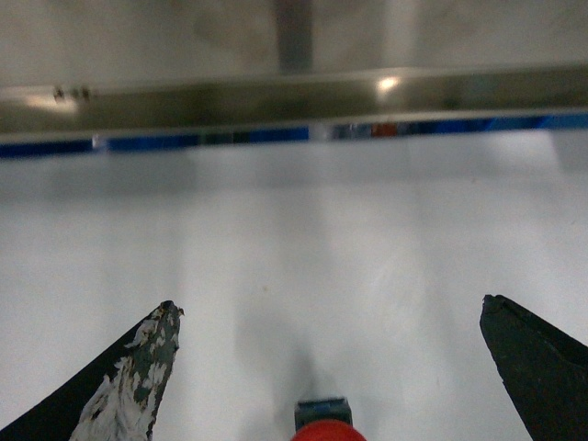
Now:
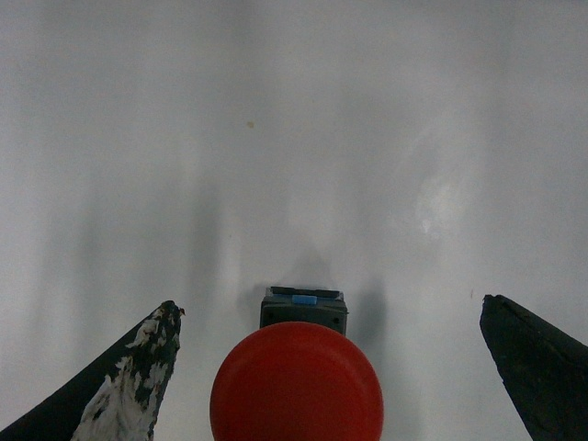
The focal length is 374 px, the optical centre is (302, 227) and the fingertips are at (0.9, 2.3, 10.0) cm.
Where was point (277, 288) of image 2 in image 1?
[302, 403]
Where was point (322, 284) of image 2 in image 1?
[332, 394]
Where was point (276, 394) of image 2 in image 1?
out of view
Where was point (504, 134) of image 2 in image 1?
[433, 265]
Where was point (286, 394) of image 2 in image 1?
out of view
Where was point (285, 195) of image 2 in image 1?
[296, 333]
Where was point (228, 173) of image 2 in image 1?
[254, 324]
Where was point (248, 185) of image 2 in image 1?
[269, 330]
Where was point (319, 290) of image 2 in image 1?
[330, 400]
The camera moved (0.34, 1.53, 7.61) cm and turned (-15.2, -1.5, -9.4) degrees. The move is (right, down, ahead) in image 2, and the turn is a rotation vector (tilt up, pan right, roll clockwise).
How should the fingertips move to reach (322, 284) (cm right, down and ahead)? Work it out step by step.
In image 1: (332, 394)
Lens distortion: small
Corrected for the turn = (332, 394) rotated by (15.2, 1.5, 9.4) degrees = (321, 289)
Shift in y = 289 - 284 = 5 px, too small to triangulate
Depth ~ 15.1 cm
Right of the camera = (x - centre x) * depth / focal length = (322 - 302) * 15.1 / 374 = 0.8 cm
Down from the camera = (y - centre y) * depth / focal length = (284 - 227) * 15.1 / 374 = 2.3 cm
Offset = (right, down, depth) - fingertips = (0.8, 2.3, 15.1) - (0.9, 2.3, 10.0) = (-0.1, 0.0, 5.1) cm
Would closing now pinch that exact spot? no
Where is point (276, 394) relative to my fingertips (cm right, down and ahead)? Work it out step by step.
In image 1: out of view, so can't triangulate
Depth ~ 8.6 cm
Right of the camera = (x - centre x) * depth / focal length = (276 - 302) * 8.6 / 374 = -0.6 cm
Down from the camera = (y - centre y) * depth / focal length = (394 - 227) * 8.6 / 374 = 3.8 cm
Offset = (right, down, depth) - fingertips = (-0.6, 3.8, 8.6) - (0.9, 2.3, 10.0) = (-1.5, 1.5, -1.4) cm
Would closing now pinch that exact spot? yes
